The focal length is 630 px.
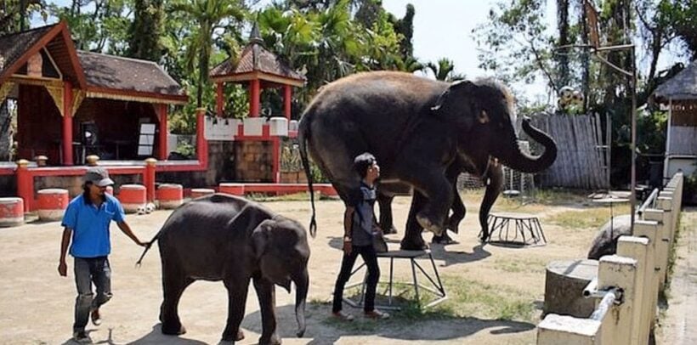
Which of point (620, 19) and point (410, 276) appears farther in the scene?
point (620, 19)

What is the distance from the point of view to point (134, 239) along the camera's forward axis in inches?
211

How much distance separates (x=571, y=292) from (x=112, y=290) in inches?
188

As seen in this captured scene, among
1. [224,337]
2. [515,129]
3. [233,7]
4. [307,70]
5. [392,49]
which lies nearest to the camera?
[224,337]

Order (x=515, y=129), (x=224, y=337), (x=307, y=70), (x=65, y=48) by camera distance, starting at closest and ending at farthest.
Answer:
(x=224, y=337) → (x=515, y=129) → (x=65, y=48) → (x=307, y=70)

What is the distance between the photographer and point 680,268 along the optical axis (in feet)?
26.6

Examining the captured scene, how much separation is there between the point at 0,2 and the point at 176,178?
26.1 ft

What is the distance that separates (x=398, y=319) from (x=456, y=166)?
218cm

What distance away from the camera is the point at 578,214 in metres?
14.0

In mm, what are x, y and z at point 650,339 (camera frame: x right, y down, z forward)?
(2553, 1411, 5281)

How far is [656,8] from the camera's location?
2488 centimetres

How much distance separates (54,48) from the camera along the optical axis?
14.5m

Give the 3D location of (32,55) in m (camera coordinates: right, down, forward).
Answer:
(-7.10, -2.63, 14.05)

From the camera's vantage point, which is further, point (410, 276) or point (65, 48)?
point (65, 48)

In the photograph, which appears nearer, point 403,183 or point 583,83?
point 403,183

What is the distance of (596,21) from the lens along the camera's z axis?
9.84 meters

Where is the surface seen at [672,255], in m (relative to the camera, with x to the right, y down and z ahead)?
(4.47, 1.14, 8.62)

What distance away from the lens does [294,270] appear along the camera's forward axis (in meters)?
4.62

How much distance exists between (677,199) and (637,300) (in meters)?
8.17

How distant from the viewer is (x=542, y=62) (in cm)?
2673

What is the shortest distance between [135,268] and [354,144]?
3422mm

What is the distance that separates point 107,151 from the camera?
62.2 ft

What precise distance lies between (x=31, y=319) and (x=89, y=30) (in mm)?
27270
